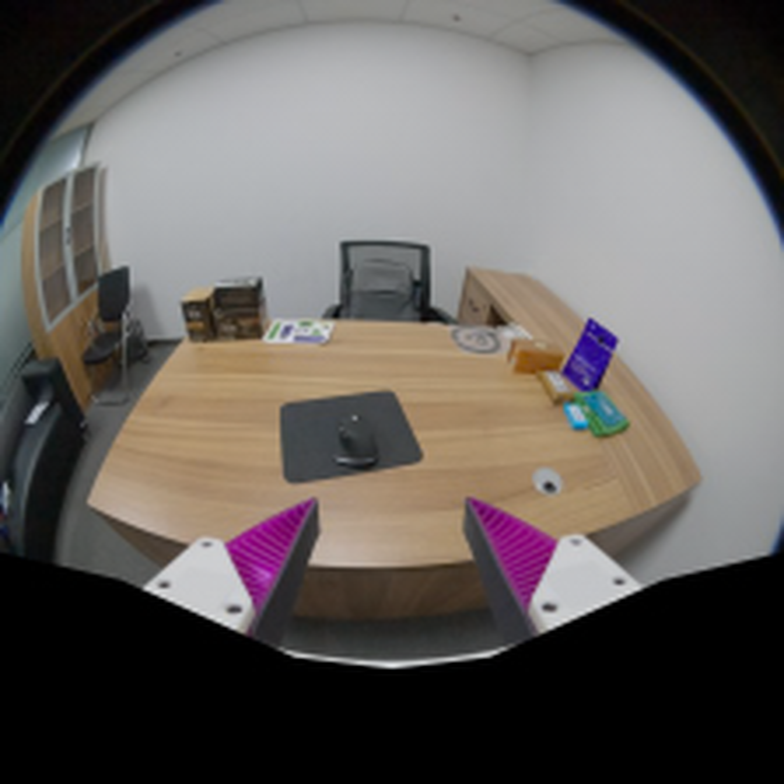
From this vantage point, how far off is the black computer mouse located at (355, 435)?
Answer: It's 535 millimetres away.
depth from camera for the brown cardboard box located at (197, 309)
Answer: It's roughly 730 millimetres from the lens.
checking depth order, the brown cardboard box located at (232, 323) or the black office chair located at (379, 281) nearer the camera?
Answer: Looks like the brown cardboard box.
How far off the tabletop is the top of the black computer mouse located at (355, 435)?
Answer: It reaches 50 millimetres.
